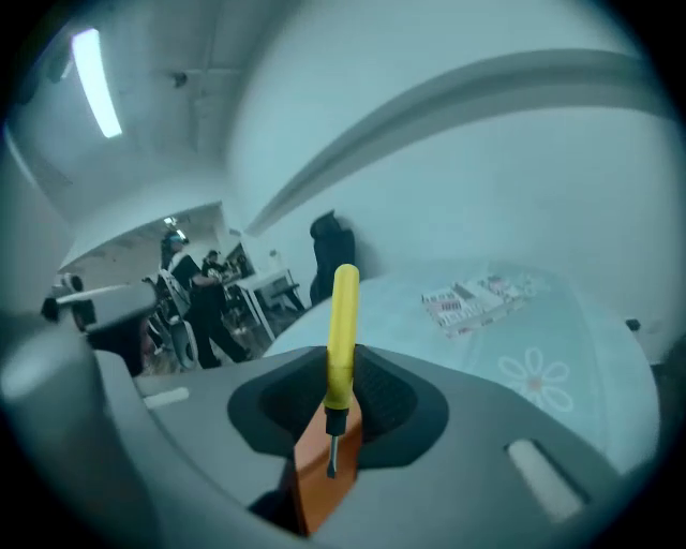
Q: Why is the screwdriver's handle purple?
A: It isn't purple; the handle is yellow.
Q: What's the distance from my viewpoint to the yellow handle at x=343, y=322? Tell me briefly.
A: 10.8 cm.
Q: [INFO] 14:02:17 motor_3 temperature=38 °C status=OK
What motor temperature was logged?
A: The logged motor temperature was 38 °C.
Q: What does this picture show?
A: A gripper holds a yellow-handled screwdriver near a table with a flower-patterned cover, with people and furniture in the room behind.
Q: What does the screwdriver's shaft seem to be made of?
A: Metal
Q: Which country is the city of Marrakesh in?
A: Morocco
